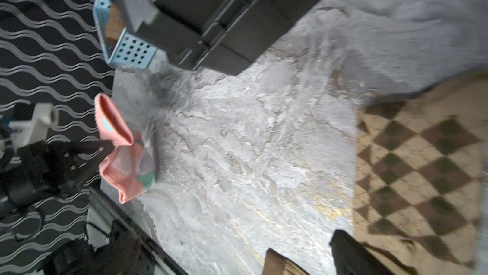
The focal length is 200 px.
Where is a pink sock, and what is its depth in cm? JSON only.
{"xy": [128, 167], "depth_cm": 35.8}
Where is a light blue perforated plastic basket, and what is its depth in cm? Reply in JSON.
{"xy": [134, 52], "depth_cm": 46.0}
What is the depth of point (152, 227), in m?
0.450
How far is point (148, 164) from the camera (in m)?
0.397
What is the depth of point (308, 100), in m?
0.254
